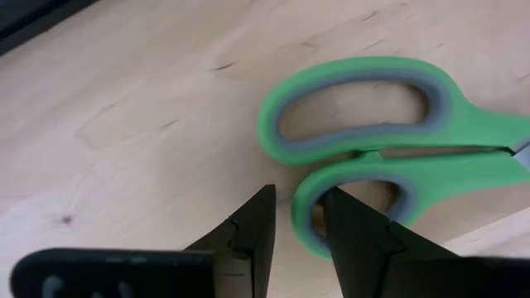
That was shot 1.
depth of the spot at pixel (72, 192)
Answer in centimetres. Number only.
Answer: 10.6
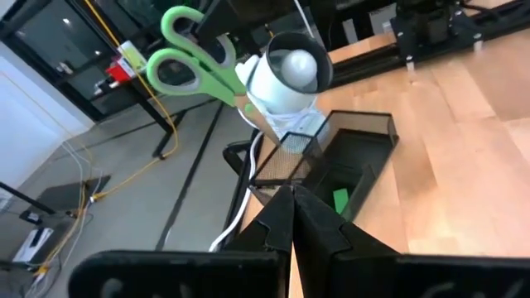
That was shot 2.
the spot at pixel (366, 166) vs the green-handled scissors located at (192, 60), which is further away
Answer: spot at pixel (366, 166)
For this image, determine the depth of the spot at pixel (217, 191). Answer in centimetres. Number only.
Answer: 190.1
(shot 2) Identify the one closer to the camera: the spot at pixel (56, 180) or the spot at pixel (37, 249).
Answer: spot at pixel (37, 249)
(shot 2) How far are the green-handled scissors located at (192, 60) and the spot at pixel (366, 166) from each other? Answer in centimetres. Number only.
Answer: 24.6
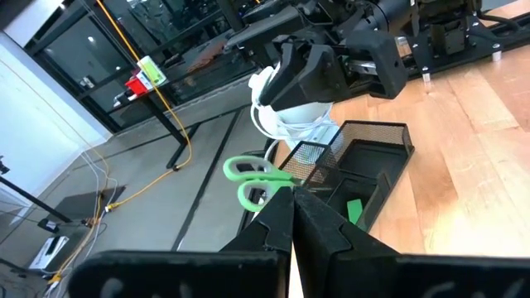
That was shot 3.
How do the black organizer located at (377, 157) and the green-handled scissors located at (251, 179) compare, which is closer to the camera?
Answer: green-handled scissors
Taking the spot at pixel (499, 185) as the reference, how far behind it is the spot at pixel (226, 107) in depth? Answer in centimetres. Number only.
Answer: 293.5
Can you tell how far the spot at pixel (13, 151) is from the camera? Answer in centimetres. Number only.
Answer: 346.0
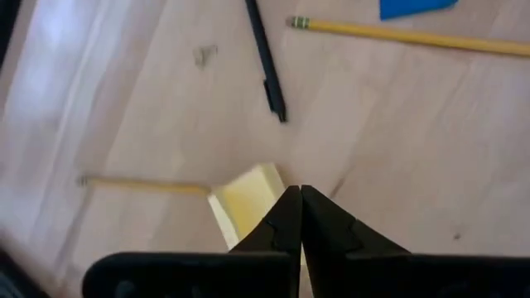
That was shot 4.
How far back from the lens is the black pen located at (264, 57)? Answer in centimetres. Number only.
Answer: 23.8
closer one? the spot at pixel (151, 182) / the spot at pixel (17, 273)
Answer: spot at pixel (151, 182)
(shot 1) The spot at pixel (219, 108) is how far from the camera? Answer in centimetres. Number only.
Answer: 10.0
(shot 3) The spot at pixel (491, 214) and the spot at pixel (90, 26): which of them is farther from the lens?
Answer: spot at pixel (90, 26)
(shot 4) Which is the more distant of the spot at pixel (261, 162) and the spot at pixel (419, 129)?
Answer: spot at pixel (261, 162)
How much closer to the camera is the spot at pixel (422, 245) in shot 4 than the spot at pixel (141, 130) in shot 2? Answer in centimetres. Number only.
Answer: 318.6
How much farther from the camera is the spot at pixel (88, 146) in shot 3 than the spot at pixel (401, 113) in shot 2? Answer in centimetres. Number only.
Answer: 374.7
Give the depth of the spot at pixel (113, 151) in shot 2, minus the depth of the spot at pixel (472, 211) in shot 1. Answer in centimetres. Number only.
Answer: 325.4
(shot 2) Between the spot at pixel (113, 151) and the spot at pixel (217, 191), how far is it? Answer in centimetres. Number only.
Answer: 217.4
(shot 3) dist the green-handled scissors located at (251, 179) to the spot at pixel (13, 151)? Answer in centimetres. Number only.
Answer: 455.3
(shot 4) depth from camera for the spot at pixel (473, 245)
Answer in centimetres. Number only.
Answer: 18.8
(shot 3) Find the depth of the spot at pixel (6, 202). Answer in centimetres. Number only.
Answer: 337.3
